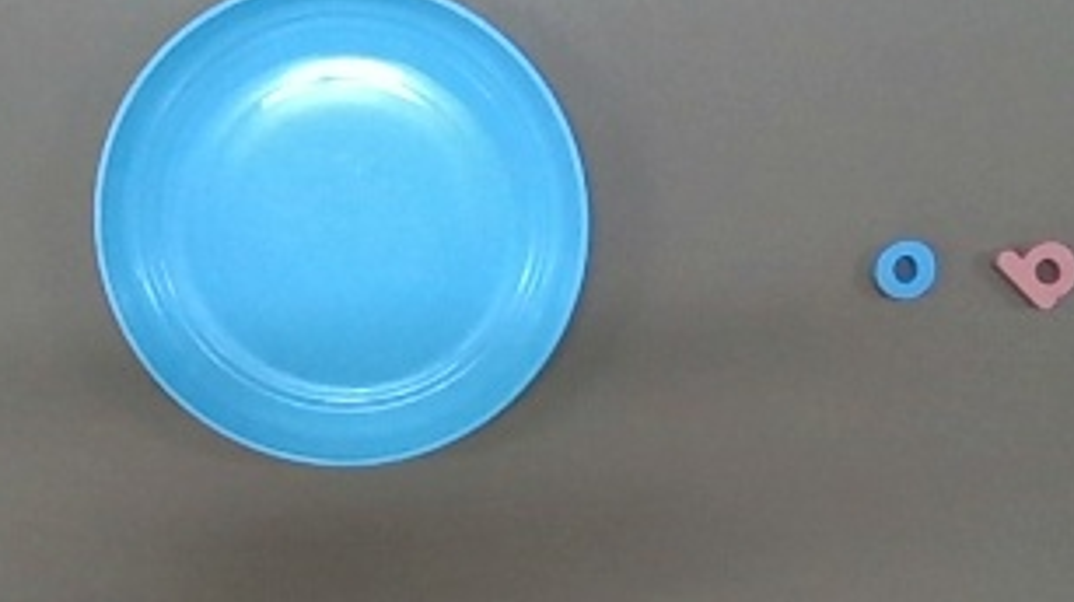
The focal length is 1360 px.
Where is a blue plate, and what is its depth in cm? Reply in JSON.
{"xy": [344, 194], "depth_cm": 55.8}
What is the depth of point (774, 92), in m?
0.554
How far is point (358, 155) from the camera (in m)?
0.555
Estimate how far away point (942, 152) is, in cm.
55.8
